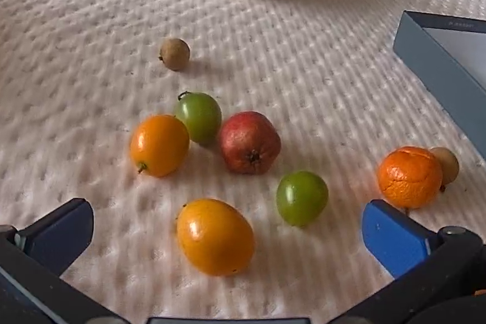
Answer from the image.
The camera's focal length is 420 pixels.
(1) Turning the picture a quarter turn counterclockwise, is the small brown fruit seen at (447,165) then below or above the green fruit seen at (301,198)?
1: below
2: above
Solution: 2
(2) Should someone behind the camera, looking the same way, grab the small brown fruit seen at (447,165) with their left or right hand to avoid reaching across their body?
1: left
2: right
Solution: 2
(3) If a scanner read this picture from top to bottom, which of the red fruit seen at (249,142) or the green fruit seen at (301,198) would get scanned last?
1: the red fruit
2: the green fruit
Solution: 2
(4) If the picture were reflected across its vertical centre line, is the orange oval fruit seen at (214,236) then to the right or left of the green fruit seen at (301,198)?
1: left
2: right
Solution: 2
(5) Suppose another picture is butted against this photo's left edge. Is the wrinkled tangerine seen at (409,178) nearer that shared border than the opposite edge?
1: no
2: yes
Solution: 1
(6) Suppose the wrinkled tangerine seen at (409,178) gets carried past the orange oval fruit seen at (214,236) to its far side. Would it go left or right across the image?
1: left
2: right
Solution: 1
